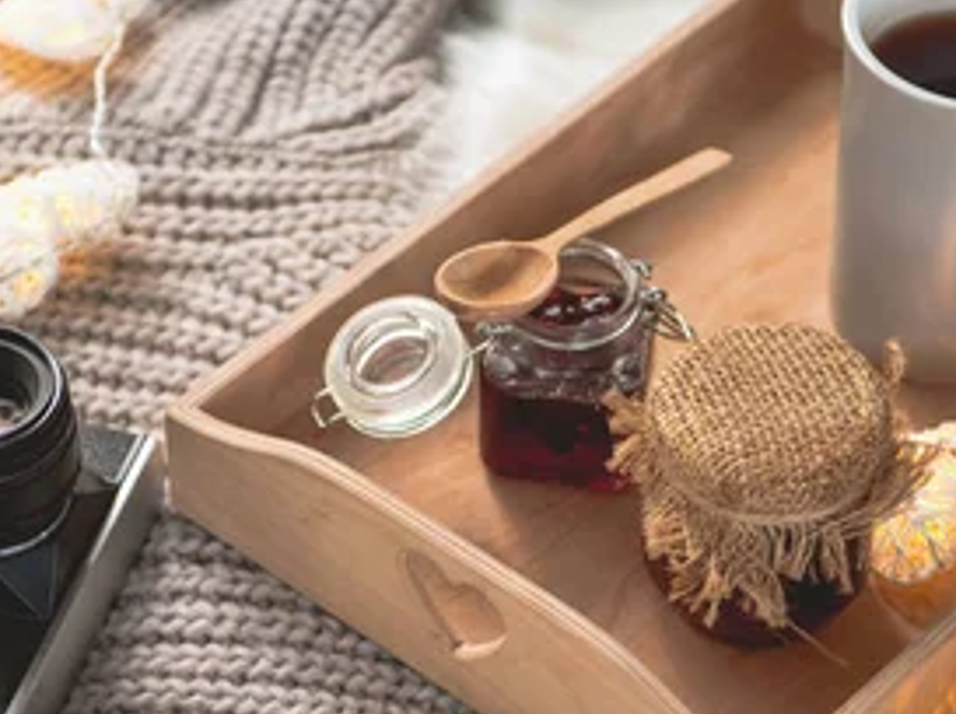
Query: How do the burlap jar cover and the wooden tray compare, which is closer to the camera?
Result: The burlap jar cover.
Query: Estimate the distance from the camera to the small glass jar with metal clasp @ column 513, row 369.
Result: 108.6 cm.
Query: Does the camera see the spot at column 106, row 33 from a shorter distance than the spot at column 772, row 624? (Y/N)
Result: N.
